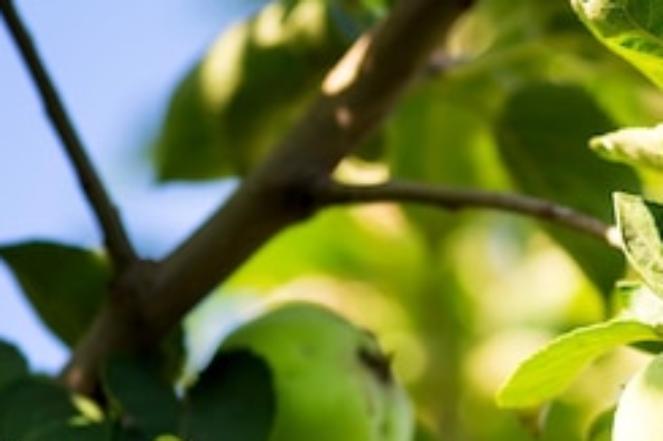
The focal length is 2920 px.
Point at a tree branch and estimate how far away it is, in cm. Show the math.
Pixel: (466, 204)
Edges: (312, 190), (615, 228)
Size in pixels = √((615 − 312)² + (228 − 190)²) = 305 px
Actual size ≈ 6.6 cm
Depth = focal length × actual size ÷ size in pixels = 2920 × 6.6 ÷ 305 = 63.2 cm
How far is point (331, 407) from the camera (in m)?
0.653
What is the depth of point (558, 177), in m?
0.729
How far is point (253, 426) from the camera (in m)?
0.632
